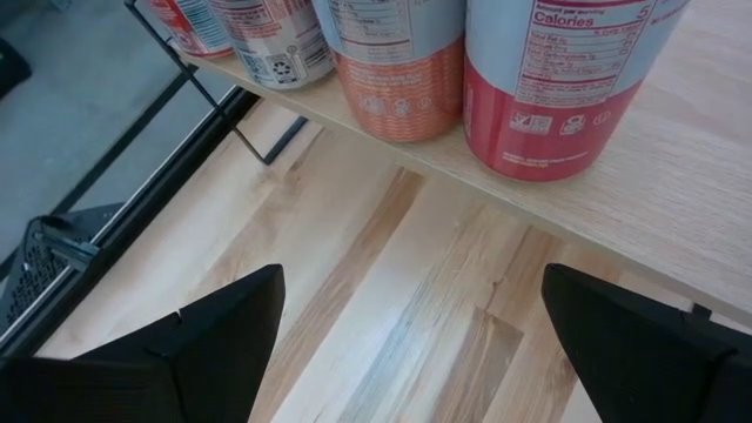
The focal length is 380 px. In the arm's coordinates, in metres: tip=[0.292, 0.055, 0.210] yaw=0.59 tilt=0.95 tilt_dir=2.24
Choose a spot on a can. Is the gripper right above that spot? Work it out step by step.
Can: pixel (562, 54)
Spot straight below the gripper: (423, 395)
Error right in the image ≈ 0.048 m
Error up in the image ≈ 0.059 m
Image right, in the arm's axes = (cos(yaw), sin(yaw)) = (cos(0.59), sin(0.59)) = (0.831, 0.556)
Image up, in the arm's axes = (-sin(yaw), cos(yaw)) = (-0.556, 0.831)
Move = error right * image right + error up * image up = 0.048 * (0.831, 0.556) + 0.059 * (-0.556, 0.831) = (0.007, 0.076) m
Goal = tip + move = (0.292, 0.055) + (0.007, 0.076) = (0.299, 0.131) m
Distance to move = sqrt(0.007^2 + 0.076^2) = 0.076 m
Lined up (within 0.02 m)? 0.076 >= 0.02, so no
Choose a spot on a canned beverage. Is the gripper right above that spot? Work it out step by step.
Canned beverage: pixel (209, 39)
Spot straight below the gripper: (423, 395)
Error right in the image ≈ -0.116 m
Error up in the image ≈ 0.170 m
Image right, in the arm's axes = (cos(yaw), sin(yaw)) = (cos(0.59), sin(0.59)) = (0.831, 0.556)
Image up, in the arm's axes = (-sin(yaw), cos(yaw)) = (-0.556, 0.831)
Move = error right * image right + error up * image up = -0.116 * (0.831, 0.556) + 0.170 * (-0.556, 0.831) = (-0.191, 0.077) m
Goal = tip + move = (0.292, 0.055) + (-0.191, 0.077) = (0.101, 0.132) m
Distance to move = sqrt((-0.191)^2 + 0.077^2) = 0.206 m
Lined up (within 0.02 m)? 0.206 >= 0.02, so no
